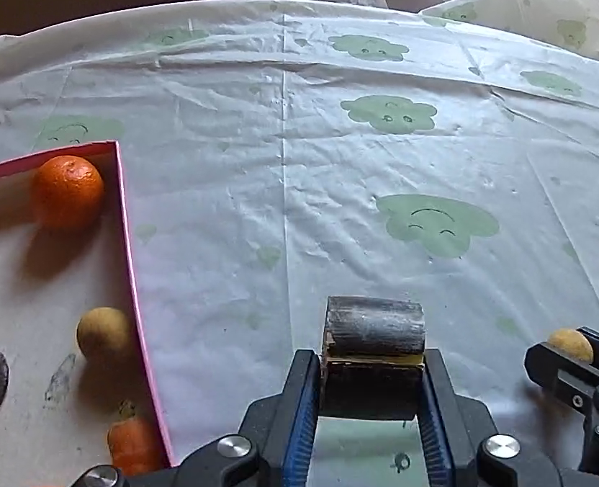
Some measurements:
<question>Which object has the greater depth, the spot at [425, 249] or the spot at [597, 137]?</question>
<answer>spot at [597, 137]</answer>
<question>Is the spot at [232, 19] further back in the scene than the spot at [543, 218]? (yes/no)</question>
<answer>Yes</answer>
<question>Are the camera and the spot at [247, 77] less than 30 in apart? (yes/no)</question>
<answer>Yes</answer>
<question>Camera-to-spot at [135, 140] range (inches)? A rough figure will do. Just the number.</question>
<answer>10</answer>
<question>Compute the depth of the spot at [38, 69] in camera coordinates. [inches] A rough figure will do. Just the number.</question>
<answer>12</answer>
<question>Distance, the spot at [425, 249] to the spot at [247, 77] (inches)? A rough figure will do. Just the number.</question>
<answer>7</answer>
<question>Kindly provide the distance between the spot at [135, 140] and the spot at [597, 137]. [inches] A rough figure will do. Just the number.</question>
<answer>14</answer>
